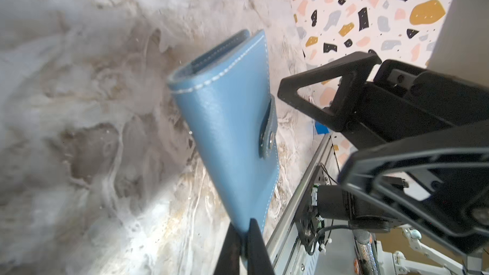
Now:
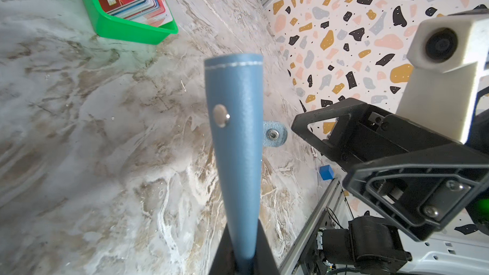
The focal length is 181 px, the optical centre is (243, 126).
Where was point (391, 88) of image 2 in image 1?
[408, 31]
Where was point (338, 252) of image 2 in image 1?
[333, 208]
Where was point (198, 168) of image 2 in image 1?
[174, 111]
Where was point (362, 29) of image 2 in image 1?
out of view
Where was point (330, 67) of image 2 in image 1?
[340, 1]
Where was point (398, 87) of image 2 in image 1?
[416, 30]
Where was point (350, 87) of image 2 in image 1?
[360, 28]
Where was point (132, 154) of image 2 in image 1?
[36, 75]
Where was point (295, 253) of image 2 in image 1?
[290, 212]
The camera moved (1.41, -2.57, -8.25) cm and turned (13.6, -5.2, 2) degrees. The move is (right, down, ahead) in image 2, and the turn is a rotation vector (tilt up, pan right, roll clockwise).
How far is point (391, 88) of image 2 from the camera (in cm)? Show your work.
In image 1: (408, 31)
Lens distortion: small, but non-square pixels can throw off triangulation
Depth ≈ 57.3 cm
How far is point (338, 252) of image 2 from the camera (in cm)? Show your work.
In image 1: (333, 208)
Lens distortion: small, but non-square pixels can throw off triangulation
Depth ≈ 37.1 cm
